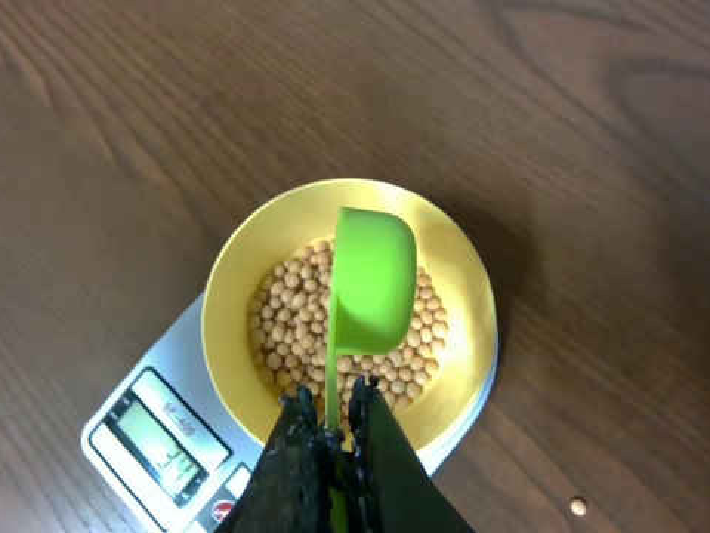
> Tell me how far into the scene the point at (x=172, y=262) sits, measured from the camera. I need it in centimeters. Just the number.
29.4
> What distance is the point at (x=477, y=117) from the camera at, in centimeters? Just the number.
30.9
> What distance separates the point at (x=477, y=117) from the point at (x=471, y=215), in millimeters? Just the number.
66
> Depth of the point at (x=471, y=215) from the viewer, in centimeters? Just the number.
29.2
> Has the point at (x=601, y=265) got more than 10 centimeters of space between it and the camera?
yes
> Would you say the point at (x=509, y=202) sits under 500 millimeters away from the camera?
yes
